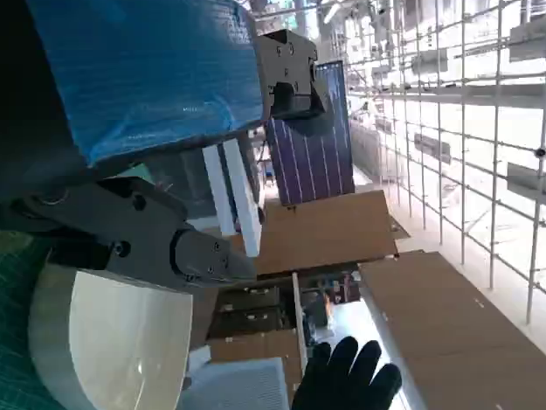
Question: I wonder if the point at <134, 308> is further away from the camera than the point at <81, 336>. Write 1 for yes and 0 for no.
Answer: 1

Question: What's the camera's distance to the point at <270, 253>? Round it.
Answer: approx. 2.90 m

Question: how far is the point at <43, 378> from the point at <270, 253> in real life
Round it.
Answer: approx. 2.69 m

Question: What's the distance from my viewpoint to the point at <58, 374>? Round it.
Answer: approx. 0.22 m

